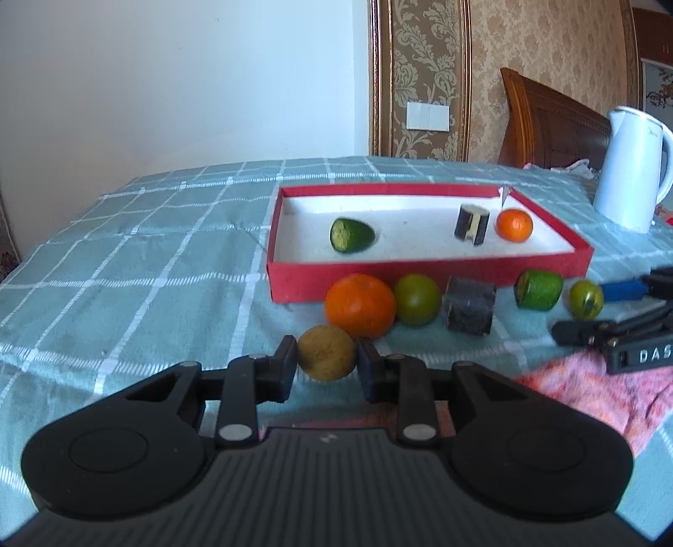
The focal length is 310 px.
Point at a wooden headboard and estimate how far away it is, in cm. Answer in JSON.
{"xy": [552, 130], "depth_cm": 103.9}
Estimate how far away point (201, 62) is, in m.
0.672
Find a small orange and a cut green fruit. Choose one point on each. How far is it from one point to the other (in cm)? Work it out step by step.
Small orange: pixel (358, 302), depth ~ 17.7 cm
Cut green fruit: pixel (349, 234), depth ~ 26.6 cm
Difference across the image ~ 4.8 cm
Depth difference = 26.6 - 17.7 = 8.9 cm
Distance = sqrt(difference across the image**2 + depth difference**2) = sqrt(4.8**2 + 8.9**2) = 10.1 cm
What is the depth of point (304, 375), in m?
0.168
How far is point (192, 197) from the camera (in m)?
0.458
